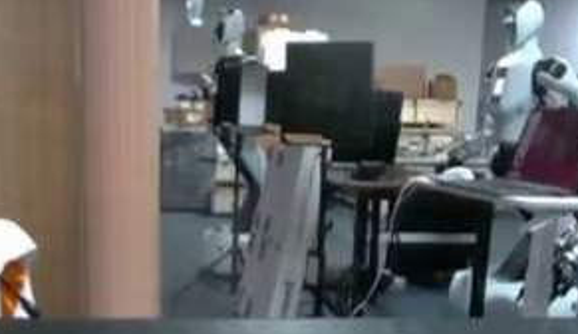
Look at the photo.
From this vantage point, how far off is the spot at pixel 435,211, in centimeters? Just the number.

417.1

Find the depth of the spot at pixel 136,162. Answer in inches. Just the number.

61.7

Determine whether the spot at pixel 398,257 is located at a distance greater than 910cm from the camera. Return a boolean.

False

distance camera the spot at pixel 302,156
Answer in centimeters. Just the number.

257.0

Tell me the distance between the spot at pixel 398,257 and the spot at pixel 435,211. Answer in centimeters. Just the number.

37.7

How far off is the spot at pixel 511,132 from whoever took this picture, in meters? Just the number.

3.076

